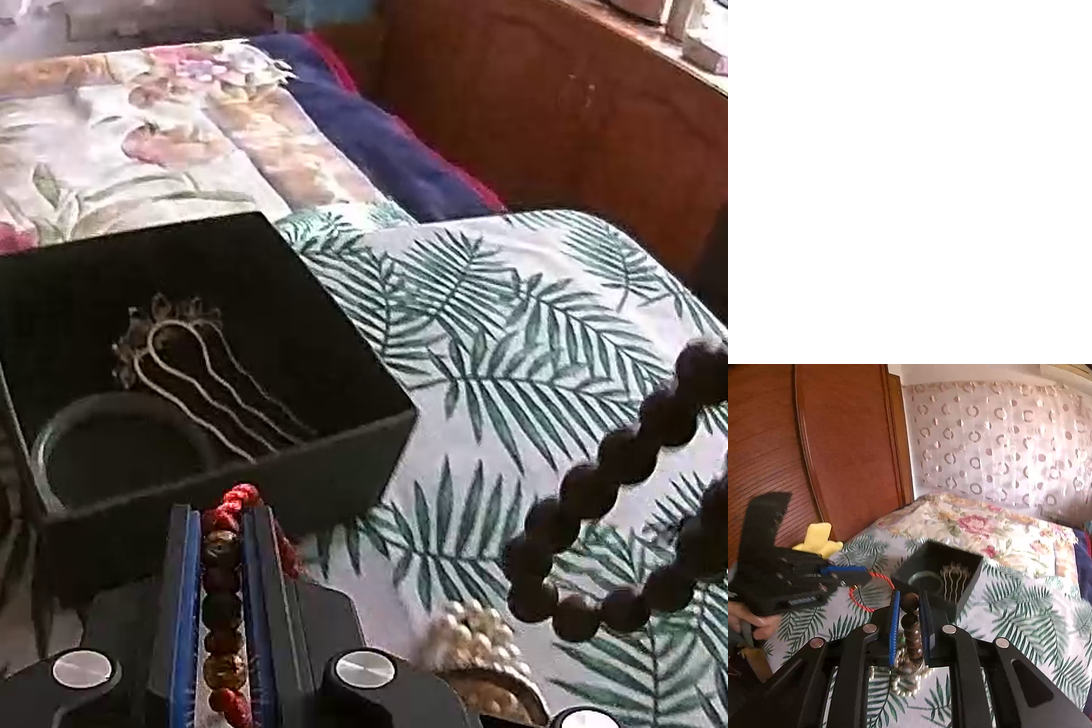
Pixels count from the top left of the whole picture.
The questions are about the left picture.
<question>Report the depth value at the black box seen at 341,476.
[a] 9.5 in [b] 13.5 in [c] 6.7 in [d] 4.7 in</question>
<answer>[a] 9.5 in</answer>
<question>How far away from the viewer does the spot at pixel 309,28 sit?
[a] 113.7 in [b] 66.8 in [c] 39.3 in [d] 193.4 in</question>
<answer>[b] 66.8 in</answer>
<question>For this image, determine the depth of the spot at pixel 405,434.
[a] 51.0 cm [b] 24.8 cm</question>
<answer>[b] 24.8 cm</answer>
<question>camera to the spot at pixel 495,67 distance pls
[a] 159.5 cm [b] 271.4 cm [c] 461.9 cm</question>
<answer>[a] 159.5 cm</answer>
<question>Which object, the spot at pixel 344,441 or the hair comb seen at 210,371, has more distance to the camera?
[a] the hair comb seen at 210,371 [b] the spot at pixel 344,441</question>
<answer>[a] the hair comb seen at 210,371</answer>
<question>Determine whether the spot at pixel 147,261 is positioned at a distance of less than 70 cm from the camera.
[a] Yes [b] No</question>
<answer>[a] Yes</answer>
